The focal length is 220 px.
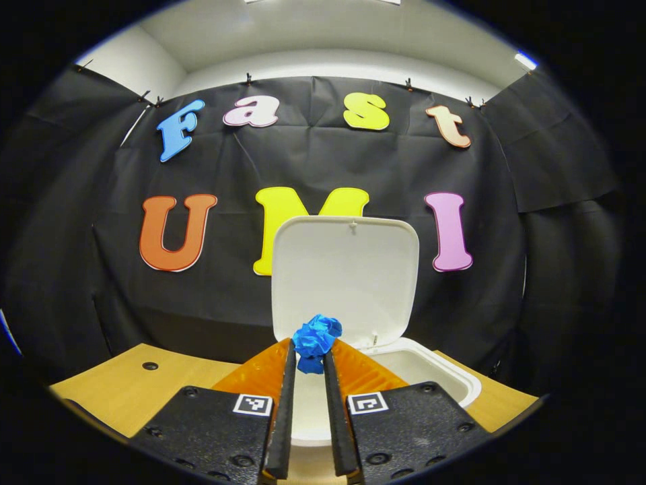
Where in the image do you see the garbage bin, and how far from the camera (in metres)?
[421, 368], 0.202 metres

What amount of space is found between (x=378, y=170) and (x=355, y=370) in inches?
26.87

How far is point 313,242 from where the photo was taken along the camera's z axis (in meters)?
0.245

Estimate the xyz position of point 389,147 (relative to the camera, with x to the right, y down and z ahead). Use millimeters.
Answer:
(239, -382, 674)

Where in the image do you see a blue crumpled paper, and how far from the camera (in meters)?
(315, 340), 0.123 meters

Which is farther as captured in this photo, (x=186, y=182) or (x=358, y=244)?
(x=186, y=182)

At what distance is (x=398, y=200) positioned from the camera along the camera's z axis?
63.9 centimetres

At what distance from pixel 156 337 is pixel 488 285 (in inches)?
46.84

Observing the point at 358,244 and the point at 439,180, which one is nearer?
the point at 358,244

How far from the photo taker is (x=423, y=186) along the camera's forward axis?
0.645 metres

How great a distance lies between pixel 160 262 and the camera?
1.773 feet

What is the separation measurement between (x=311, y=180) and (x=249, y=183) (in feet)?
0.646

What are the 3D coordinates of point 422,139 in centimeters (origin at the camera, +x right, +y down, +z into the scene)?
(38.1, -44.5, 66.7)

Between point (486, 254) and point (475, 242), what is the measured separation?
70 mm

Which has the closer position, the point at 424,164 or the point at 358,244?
the point at 358,244

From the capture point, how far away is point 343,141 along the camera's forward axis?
66.5cm

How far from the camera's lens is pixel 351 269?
254 millimetres

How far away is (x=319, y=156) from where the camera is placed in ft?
2.150

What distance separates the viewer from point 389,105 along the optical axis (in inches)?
26.99
